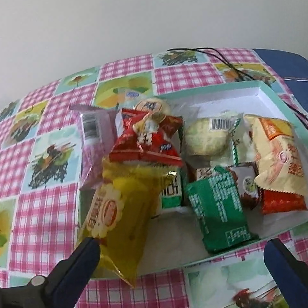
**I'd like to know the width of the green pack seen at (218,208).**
Roughly 1.6in.

